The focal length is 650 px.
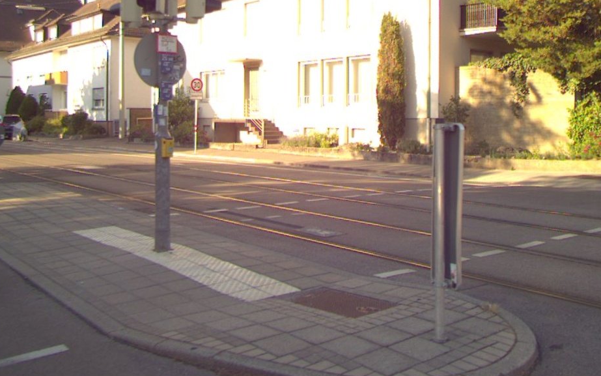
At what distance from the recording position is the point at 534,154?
18761mm

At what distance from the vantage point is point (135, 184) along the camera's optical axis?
45.7ft

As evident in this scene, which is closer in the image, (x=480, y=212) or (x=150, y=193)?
(x=480, y=212)

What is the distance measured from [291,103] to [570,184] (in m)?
15.6

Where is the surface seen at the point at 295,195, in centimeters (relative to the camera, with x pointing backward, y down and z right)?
(-1187, 12, -10)

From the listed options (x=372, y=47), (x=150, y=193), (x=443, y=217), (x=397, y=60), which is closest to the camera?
(x=443, y=217)

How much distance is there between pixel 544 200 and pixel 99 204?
24.7 ft

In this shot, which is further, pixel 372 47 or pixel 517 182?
pixel 372 47

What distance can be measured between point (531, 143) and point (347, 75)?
26.3 ft

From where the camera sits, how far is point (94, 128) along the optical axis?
4421 centimetres

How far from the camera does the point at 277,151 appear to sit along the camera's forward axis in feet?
85.5

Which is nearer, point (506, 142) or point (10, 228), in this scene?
point (10, 228)

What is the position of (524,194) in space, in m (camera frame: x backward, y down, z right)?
(-12.48, 0.10, 4.21)

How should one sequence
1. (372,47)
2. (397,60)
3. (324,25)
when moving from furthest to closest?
1. (324,25)
2. (372,47)
3. (397,60)

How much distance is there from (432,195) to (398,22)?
1255cm

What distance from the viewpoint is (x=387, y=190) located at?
12836mm

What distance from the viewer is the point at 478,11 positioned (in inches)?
943

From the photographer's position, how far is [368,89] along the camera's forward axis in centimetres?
2546

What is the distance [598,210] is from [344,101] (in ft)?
55.0

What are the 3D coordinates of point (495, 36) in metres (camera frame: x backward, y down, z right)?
(-24.54, -5.59, 7.44)

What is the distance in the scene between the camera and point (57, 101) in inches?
2112

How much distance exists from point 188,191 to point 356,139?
13173 mm

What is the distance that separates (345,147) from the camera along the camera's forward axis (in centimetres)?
2377
